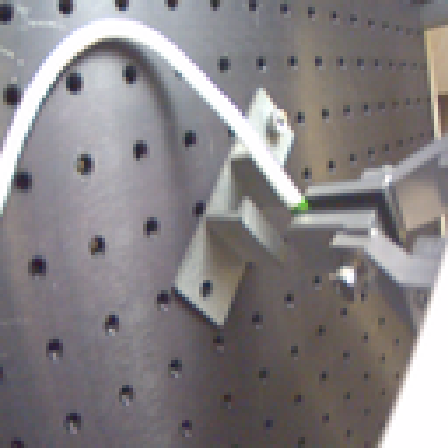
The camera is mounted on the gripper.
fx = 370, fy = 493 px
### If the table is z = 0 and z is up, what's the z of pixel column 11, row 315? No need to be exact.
It's 0 in up.

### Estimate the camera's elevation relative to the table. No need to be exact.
The camera is at 6 in.

